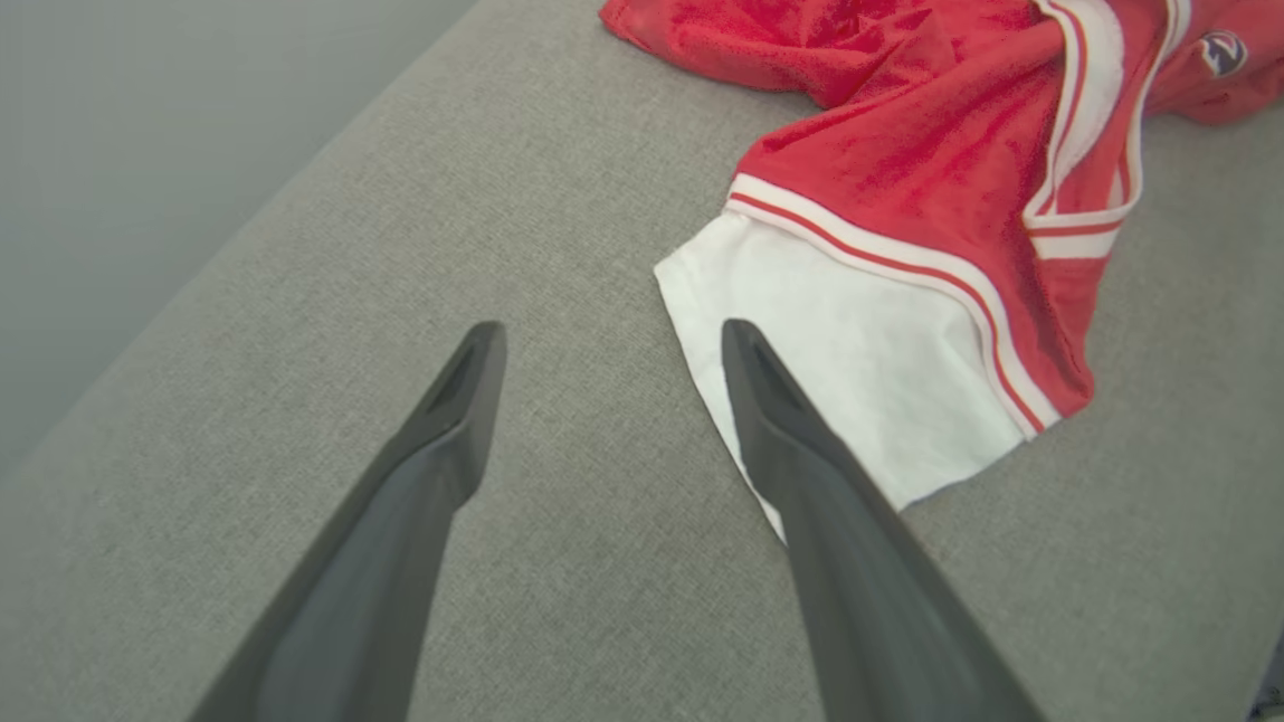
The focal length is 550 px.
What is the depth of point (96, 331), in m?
0.472
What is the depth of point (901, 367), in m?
0.201
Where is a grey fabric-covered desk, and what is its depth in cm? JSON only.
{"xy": [325, 285], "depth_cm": 27.6}
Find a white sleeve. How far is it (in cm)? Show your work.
Pixel: (839, 364)
Endpoints: (767, 224), (914, 502)
Size in the image = √((914 - 767)² + (502 - 224)²) = 314 px
True size ≈ 11.7 cm
Distance from the camera = focal length · true size / size in the image = 550 · 11.7 / 314 = 20.5 cm
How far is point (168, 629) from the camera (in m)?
0.218
